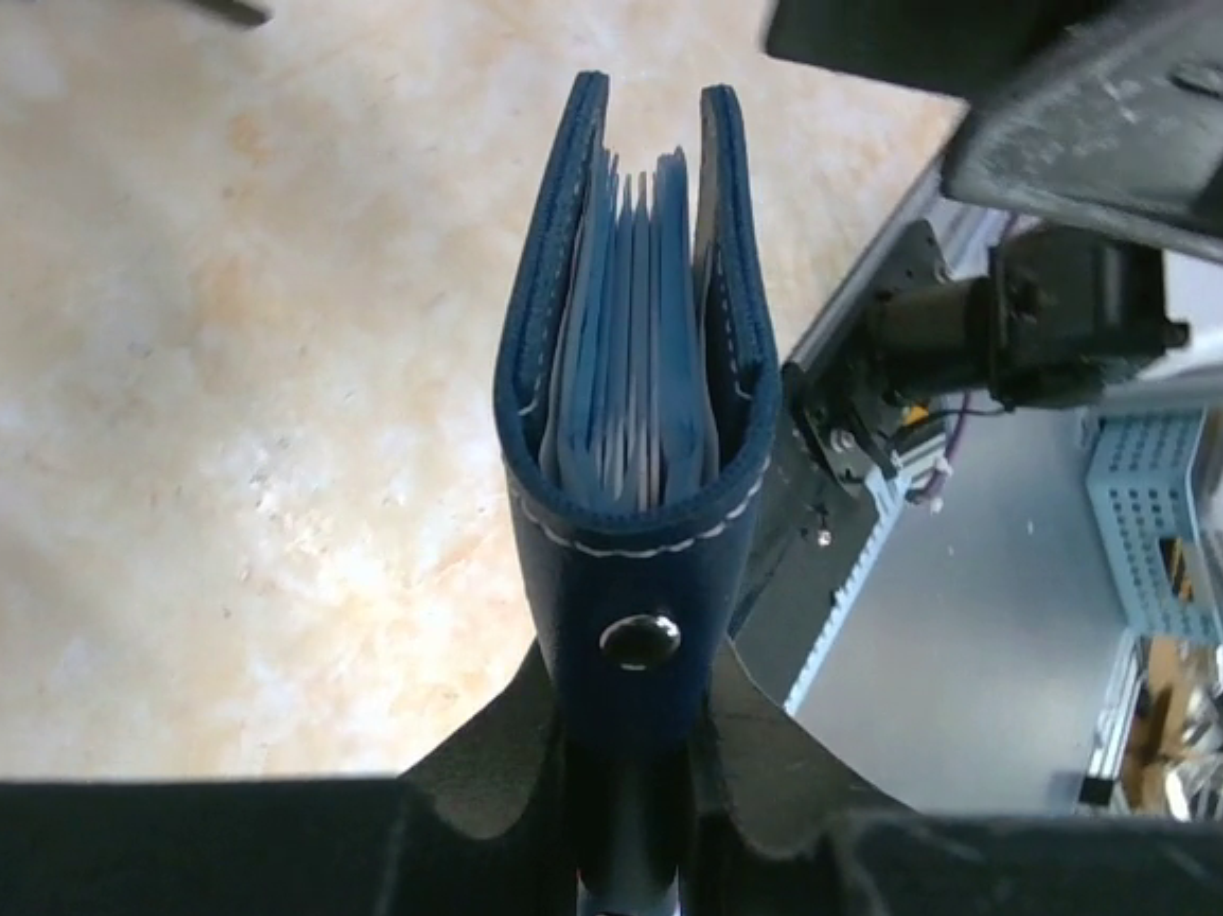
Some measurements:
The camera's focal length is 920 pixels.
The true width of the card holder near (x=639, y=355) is 2.2 cm.
